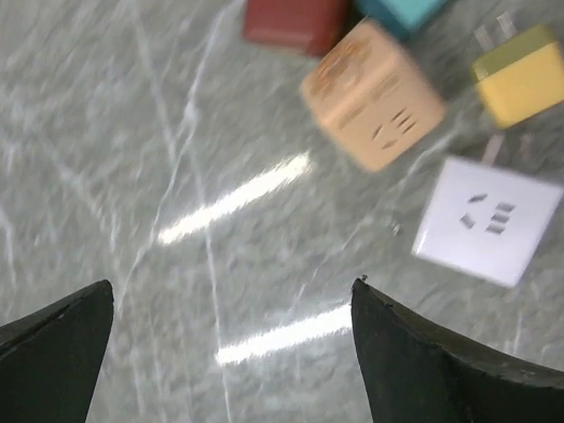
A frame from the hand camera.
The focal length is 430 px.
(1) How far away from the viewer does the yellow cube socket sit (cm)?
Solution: Somewhere near 23.6 cm.
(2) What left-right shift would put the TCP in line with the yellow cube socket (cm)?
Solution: 16.1 cm right, roughly.
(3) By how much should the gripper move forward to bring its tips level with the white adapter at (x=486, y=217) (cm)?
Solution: 7.6 cm more.
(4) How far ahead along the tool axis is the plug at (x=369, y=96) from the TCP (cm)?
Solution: Close to 12.3 cm.
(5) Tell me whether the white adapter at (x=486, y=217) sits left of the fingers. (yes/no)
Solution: No
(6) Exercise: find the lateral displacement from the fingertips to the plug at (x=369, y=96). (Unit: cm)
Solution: About 7.1 cm right.
